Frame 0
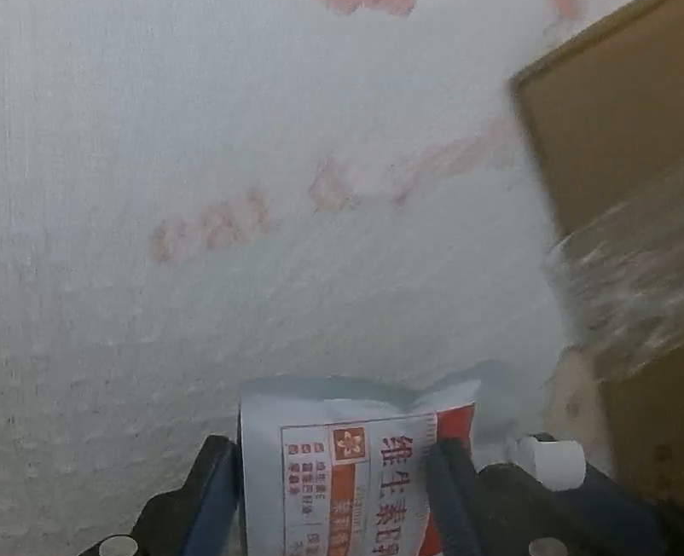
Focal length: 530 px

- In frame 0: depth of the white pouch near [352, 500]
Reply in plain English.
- Roughly 12.1 centimeters from the viewpoint.
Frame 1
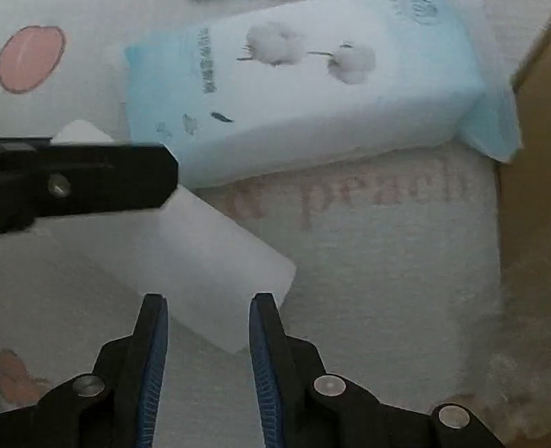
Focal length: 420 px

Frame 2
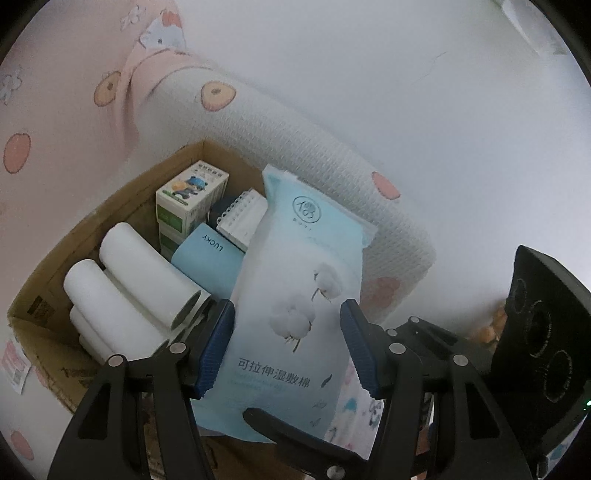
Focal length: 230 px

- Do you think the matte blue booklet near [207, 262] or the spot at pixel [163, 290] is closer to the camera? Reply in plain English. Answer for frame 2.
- Pretty sure it's the spot at pixel [163, 290].
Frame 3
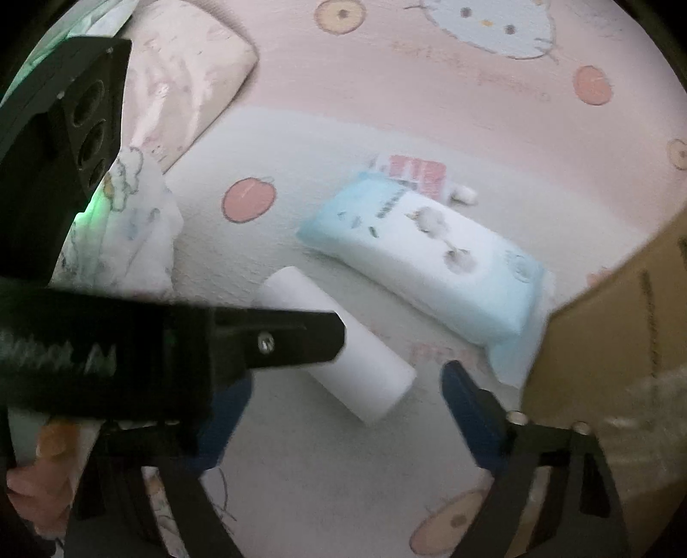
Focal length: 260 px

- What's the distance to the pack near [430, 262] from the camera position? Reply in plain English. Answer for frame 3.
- 19.0 centimeters, roughly.
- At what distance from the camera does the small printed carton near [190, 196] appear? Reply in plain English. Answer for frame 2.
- That's 21.7 centimeters.
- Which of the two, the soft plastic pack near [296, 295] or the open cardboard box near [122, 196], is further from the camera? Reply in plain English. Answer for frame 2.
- The open cardboard box.
